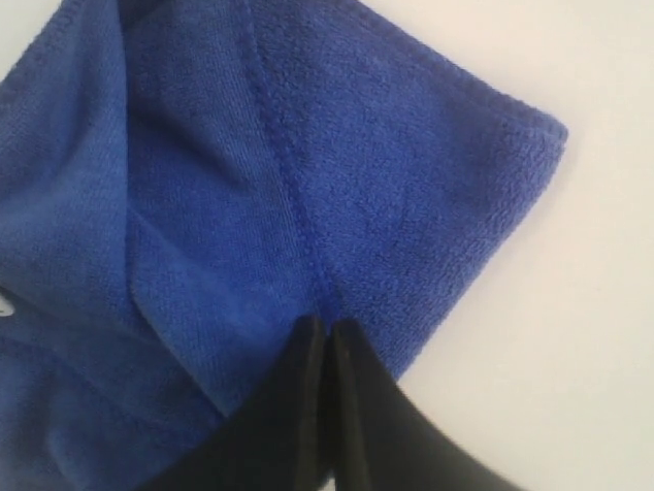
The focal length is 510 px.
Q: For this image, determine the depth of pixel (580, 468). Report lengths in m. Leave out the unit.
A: 0.165
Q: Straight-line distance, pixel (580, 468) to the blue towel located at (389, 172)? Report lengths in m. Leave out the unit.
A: 0.112
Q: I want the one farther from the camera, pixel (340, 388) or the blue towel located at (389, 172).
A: blue towel located at (389, 172)
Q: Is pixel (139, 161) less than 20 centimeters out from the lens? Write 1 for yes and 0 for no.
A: 1
